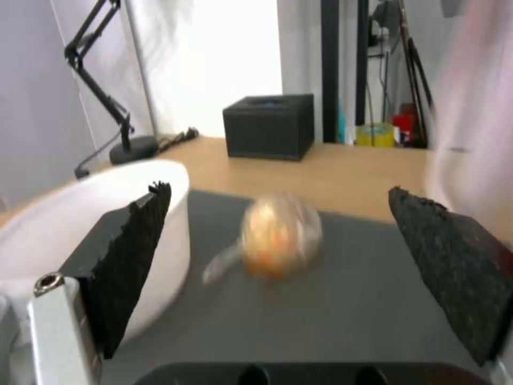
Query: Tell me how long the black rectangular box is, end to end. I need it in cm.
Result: It's about 22.5 cm long.
